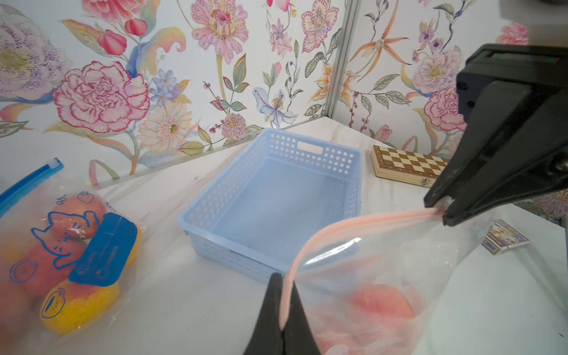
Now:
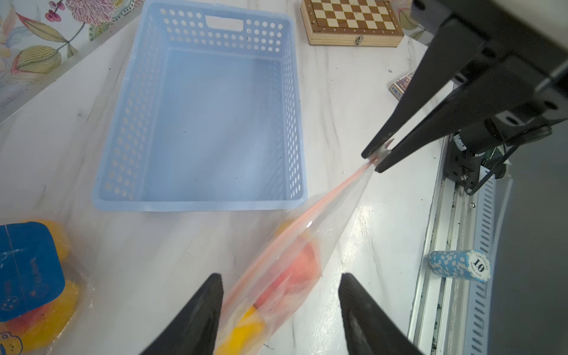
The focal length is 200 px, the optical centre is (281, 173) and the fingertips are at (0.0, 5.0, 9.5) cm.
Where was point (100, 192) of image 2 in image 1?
[186, 215]
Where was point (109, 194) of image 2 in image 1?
[190, 219]
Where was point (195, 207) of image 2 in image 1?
[247, 251]
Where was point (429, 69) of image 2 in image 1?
[475, 119]
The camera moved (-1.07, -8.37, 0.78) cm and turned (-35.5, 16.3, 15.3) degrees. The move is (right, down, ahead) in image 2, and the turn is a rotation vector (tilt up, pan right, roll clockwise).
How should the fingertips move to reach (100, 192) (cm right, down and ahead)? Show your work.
In image 1: (186, 215)
Lens distortion: small
With the camera's turn undone = (186, 215) rotated by (35.5, -16.3, -15.3) degrees = (99, 122)
Disparity in y = 122 - 192 = -70 px
Pixels from centre = 122 - 173 = -51 px
Depth = (focal length × move down - pixels from centre × move ahead) / disparity = (200 × (-8.37) - (-51) × 0.78) / (-70) = (-1674 - (-39.78)) / (-70) = -1634.22 / (-70) = 23.3 cm
Right of the camera ≈ -21.2 cm
Down from the camera ≈ 2.1 cm
From the fingertips = (right, down, depth) - fingertips = (-21.2, 2.1, 23.3) - (0.0, 5.0, 9.5) = (-21.2, -2.9, 13.8) cm
If I closed now, would that point be between the fingertips? no
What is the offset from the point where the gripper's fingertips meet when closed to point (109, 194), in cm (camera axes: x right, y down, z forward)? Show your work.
In image 1: (190, 219)
Lens distortion: small
With the camera's turn undone = (190, 219) rotated by (35.5, -16.3, -15.3) degrees = (107, 125)
Disparity in y = 125 - 194 = -69 px
Pixels from centre = 125 - 173 = -48 px
Depth = (focal length × move down - pixels from centre × move ahead) / disparity = (200 × (-8.37) - (-48) × 0.78) / (-69) = (-1674 - (-37.44)) / (-69) = -1636.56 / (-69) = 23.7 cm
Right of the camera = (x - centre x) × depth / focal length = (109 - 281) × 23.7 / 200 = -20.4 cm
Down from the camera = (y - centre y) × depth / focal length = (194 - 173) × 23.7 / 200 = 2.5 cm
From the fingertips = (right, down, depth) - fingertips = (-20.4, 2.5, 23.7) - (0.0, 5.0, 9.5) = (-20.4, -2.5, 14.2) cm
If I closed now, would that point be between the fingertips? no
